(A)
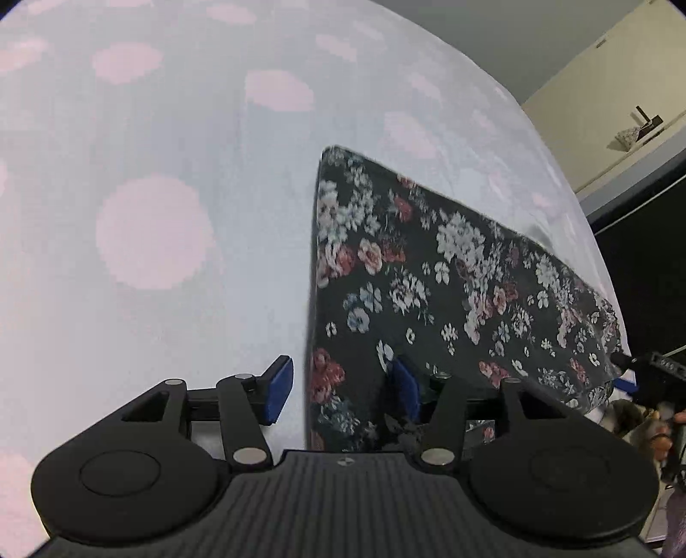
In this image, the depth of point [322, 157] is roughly 0.207 m.
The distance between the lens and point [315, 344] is 0.139 m.
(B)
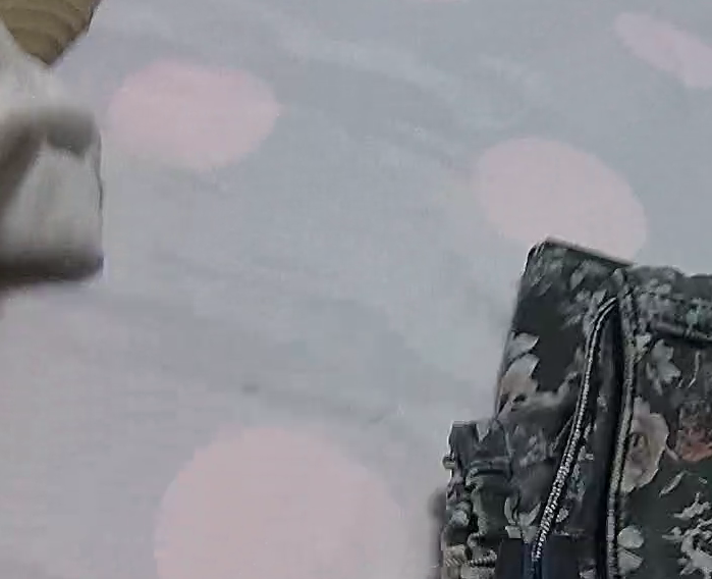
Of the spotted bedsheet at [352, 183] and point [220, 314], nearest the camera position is point [220, 314].
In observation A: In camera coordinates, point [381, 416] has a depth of 0.131 m.
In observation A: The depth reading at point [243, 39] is 0.234 m.
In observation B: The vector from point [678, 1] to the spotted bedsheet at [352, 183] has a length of 0.304 m.
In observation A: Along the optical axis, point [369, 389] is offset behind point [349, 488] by 0.083 m.
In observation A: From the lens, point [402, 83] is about 0.334 m away.
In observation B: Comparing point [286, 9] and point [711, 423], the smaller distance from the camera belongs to point [711, 423].
